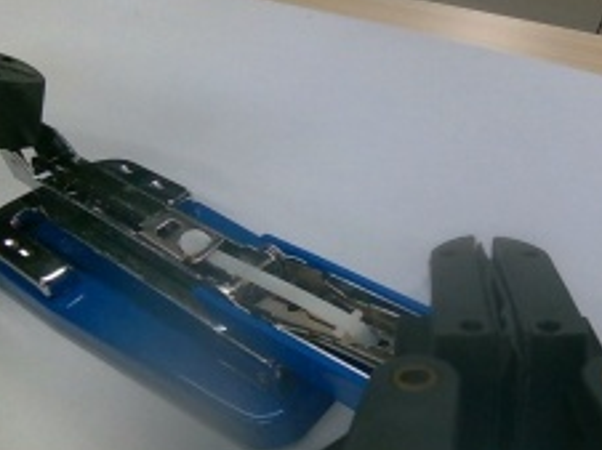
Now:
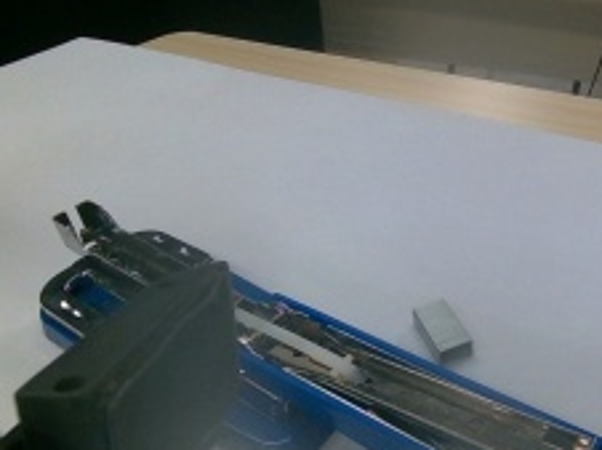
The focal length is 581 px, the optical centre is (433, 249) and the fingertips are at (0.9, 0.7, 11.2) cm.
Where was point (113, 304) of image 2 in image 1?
[69, 244]
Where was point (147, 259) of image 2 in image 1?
[112, 193]
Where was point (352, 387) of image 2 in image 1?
[362, 350]
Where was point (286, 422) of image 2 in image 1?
[277, 390]
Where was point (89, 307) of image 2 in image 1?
[40, 246]
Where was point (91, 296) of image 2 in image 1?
[43, 234]
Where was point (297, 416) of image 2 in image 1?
[290, 384]
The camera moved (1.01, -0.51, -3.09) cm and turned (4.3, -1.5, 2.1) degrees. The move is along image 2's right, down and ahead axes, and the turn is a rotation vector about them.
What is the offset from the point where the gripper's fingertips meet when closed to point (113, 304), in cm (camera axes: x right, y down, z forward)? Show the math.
Same point in image 1: (69, 244)
Lens distortion: small
With the camera's turn undone = (69, 244) rotated by (-4.3, 1.5, -2.1) degrees = (90, 300)
Parallax in x = 90 - 113 = -23 px
Pixels from centre = 90 - 433 = -343 px
Depth = (focal length * move right - pixels from centre * move ahead) / parallax = (581 * 1.01 - (-343) * (-3.09)) / (-23) = (586.81 - 1059.87) / (-23) = -473.06 / (-23) = 20.6 cm
Right of the camera = (x - centre x) * depth / focal length = (113 - 433) * 20.6 / 581 = -11.3 cm
Down from the camera = (y - centre y) * depth / focal length = (304 - 249) * 20.6 / 581 = 2.0 cm
Offset = (right, down, depth) - fingertips = (-11.3, 2.0, 20.6) - (0.9, 0.7, 11.2) = (-12.2, 1.3, 9.4) cm
Between the fingers? no
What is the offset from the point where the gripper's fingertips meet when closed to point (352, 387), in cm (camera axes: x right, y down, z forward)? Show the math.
Same point in image 1: (362, 350)
Lens distortion: small
With the camera's turn undone = (362, 350) rotated by (-4.3, 1.5, -2.1) degrees = (381, 398)
Parallax in x = 381 - 352 = 29 px
Pixels from centre = 381 - 433 = -52 px
Depth = (focal length * move right - pixels from centre * move ahead) / parallax = (581 * 1.01 - (-52) * (-3.09)) / 29 = (586.81 - 160.68) / 29 = 426.13 / 29 = 14.7 cm
Right of the camera = (x - centre x) * depth / focal length = (352 - 433) * 14.7 / 581 = -2.0 cm
Down from the camera = (y - centre y) * depth / focal length = (387 - 249) * 14.7 / 581 = 3.5 cm
Offset = (right, down, depth) - fingertips = (-2.0, 3.5, 14.7) - (0.9, 0.7, 11.2) = (-2.9, 2.8, 3.5) cm
Between the fingers? no
